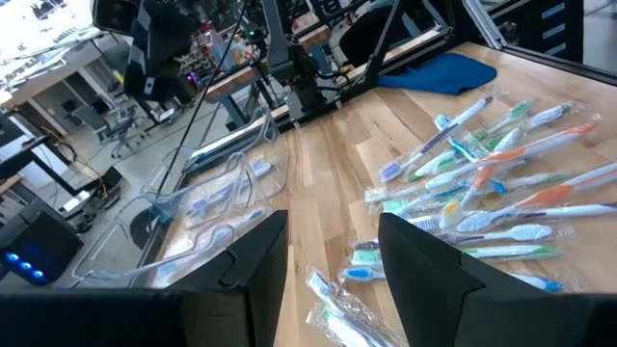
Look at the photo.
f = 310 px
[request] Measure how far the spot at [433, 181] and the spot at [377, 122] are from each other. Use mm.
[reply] 233 millimetres.
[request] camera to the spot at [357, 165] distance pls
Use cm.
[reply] 50.1 centimetres.
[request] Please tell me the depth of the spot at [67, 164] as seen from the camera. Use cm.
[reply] 419.8 centimetres.
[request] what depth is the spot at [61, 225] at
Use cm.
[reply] 303.9 centimetres.
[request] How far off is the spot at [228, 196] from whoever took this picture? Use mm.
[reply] 599 millimetres.
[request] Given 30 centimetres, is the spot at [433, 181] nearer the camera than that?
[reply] No.
